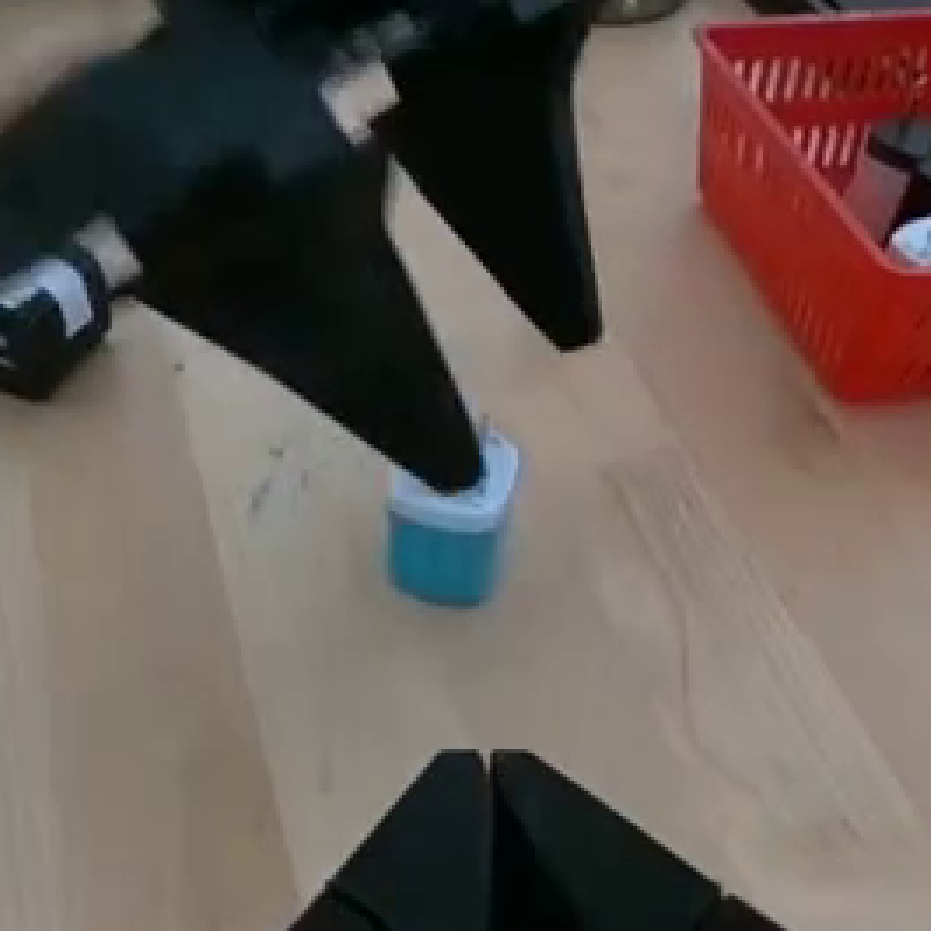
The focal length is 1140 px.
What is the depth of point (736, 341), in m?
0.37
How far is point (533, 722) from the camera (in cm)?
27.0
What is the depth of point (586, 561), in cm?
30.4
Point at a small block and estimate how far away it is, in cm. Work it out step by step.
Pixel: (449, 537)
Endpoints: (388, 499), (504, 525)
Apparent span = sqrt((504 - 388)^2 + (525 - 499)^2) = 119 px
Physical span: about 2.9 cm
Distance from the camera = focal length * physical span / apparent span = 1140 * 2.9 / 119 = 27.8 cm
